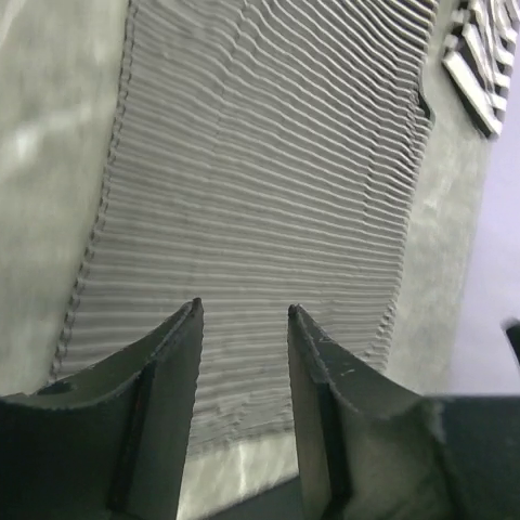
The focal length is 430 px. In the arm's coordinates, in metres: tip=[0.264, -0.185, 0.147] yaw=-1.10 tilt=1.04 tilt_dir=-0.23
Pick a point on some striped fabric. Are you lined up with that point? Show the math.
Striped fabric: at (274, 124)
Where the gripper would land if lowered straight down: (75, 266)
Offset right in the image ~ 0.160 m
Offset up in the image ~ 0.097 m
Image right, in the arm's axes = (cos(yaw), sin(yaw)) = (cos(-1.10), sin(-1.10)) = (0.454, -0.891)
Image up, in the arm's axes = (-sin(yaw), cos(yaw)) = (0.891, 0.454)
Move = offset right * image right + offset up * image up = 0.160 * (0.454, -0.891) + 0.097 * (0.891, 0.454) = (0.159, -0.099) m
Goal = tip + move = (0.264, -0.185) + (0.159, -0.099) = (0.423, -0.284) m
Length of the move = sqrt(0.159**2 + (-0.099)**2) = 0.187 m
Lined up (within 0.02 m)? 0.187 >= 0.02, so no
